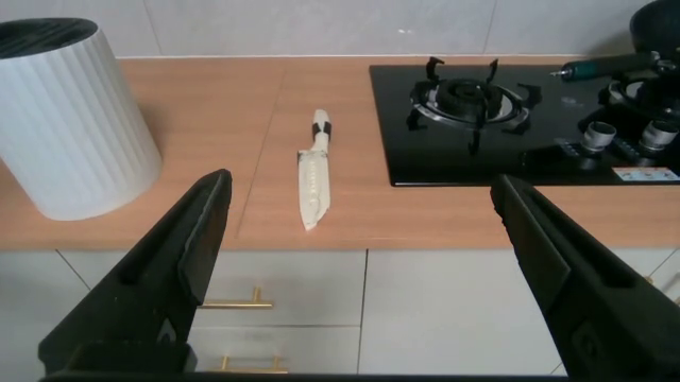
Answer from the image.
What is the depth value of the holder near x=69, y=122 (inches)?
That's 13.8 inches.
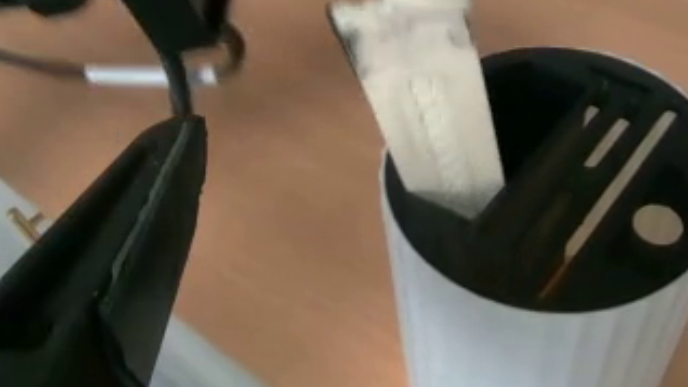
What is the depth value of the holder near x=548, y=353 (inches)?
That's 10.9 inches.
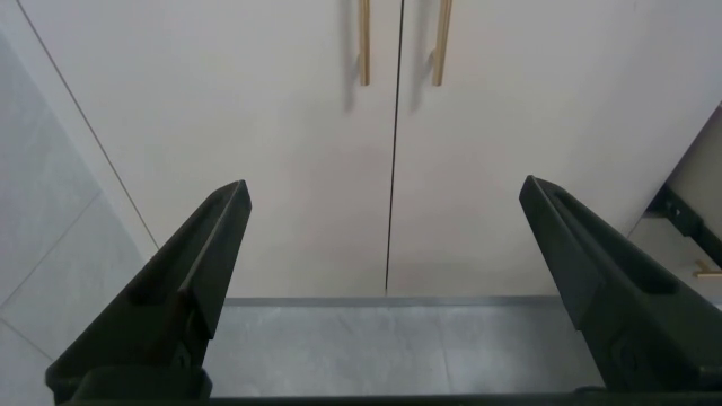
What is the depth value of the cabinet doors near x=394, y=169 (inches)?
That's 20.4 inches.
